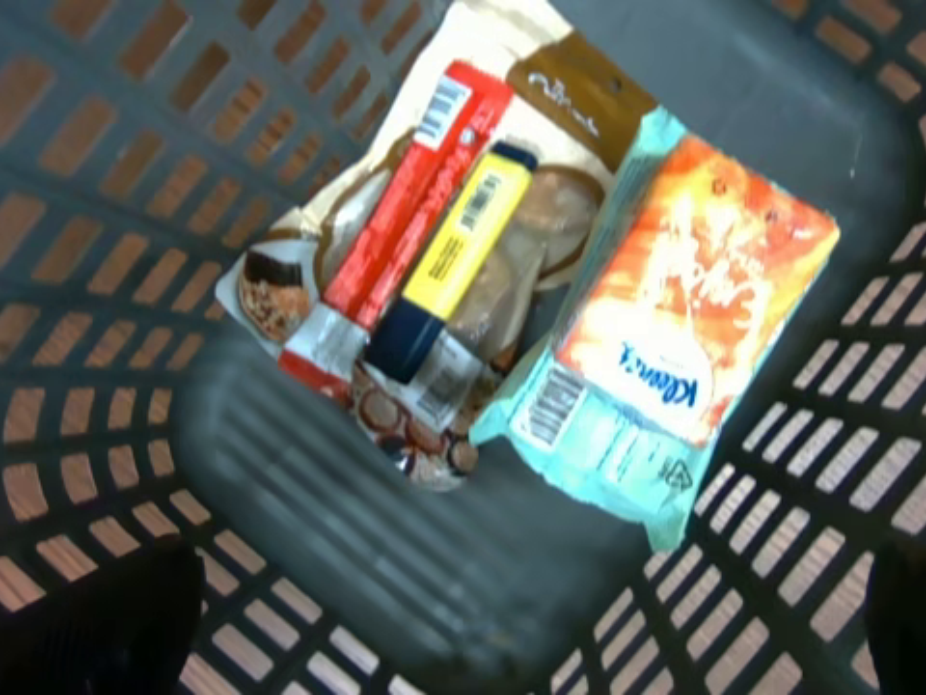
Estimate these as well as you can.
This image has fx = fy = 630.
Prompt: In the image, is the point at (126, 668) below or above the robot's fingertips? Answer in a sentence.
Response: The point at (126, 668) appears below the robot's fingertips in the image.

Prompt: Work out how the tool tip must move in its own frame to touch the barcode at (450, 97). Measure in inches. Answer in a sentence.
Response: Move 1.3 inches to the left, 2.0 inches up and 8.9 inches forward.

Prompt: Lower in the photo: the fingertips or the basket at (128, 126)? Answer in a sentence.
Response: The fingertips are lower in the photo.

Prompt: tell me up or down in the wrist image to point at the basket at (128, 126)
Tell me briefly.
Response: Up, in the image.

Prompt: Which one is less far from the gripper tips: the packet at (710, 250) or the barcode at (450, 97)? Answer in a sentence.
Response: My pick is the packet.

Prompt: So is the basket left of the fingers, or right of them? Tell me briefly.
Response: left

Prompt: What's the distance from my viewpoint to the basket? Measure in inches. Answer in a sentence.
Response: It's roughly 7.7 inches from the lens.

